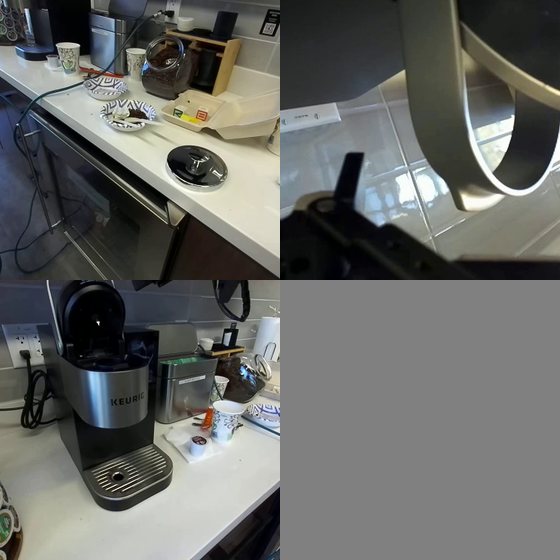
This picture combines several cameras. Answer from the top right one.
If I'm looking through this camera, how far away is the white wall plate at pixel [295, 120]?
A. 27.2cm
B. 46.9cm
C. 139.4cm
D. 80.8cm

B

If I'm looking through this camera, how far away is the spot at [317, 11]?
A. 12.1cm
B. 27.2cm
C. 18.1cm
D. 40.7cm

C

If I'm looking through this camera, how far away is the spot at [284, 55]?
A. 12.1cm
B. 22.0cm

B

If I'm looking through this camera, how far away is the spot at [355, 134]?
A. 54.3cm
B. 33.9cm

A

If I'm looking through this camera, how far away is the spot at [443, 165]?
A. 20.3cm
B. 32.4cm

A

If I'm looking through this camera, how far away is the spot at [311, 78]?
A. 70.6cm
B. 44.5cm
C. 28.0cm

C

